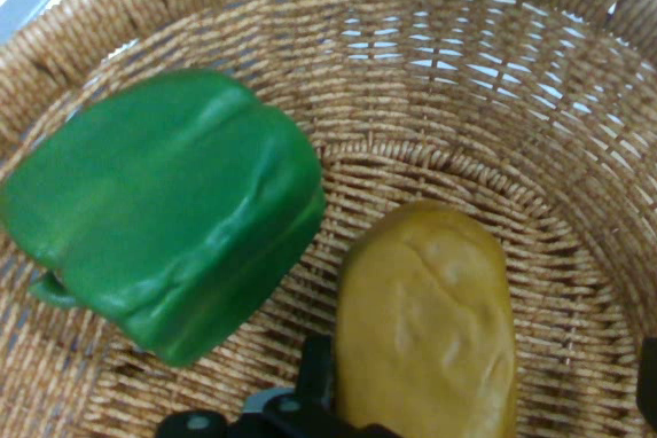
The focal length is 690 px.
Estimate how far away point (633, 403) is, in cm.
20.6
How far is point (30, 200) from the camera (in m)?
0.16
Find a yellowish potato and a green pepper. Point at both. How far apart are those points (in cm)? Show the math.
Yellowish potato: at (428, 330), depth ≈ 15.9 cm
Green pepper: at (166, 243), depth ≈ 16.3 cm
Gap across the image ≈ 6.4 cm
Depth gap = 16.3 − 15.9 = 0.4 cm
Total distance = √(gap across the image² + depth gap²) = √(6.4² + 0.4²) = 6.4 cm
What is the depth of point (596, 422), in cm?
20.8
